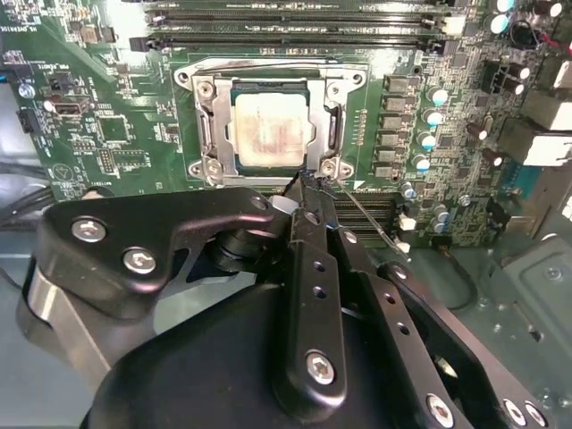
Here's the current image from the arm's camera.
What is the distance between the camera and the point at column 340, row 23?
6.9 inches or so.
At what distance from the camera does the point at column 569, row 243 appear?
The camera is 7.5 inches from the point at column 569, row 243.
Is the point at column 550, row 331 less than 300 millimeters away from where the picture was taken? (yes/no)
Yes.
